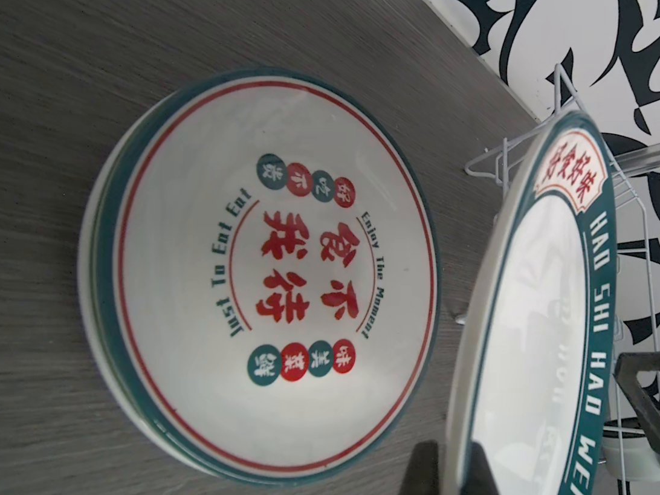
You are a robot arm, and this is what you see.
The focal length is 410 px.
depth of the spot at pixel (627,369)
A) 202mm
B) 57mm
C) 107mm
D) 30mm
A)
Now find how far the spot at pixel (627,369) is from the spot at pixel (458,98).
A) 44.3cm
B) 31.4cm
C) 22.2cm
B)
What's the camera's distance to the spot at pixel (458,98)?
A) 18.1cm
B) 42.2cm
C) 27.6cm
B)
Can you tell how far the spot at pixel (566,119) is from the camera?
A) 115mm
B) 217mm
A)
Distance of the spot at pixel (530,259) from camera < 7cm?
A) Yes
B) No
B)
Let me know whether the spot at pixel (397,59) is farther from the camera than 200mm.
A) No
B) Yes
B)
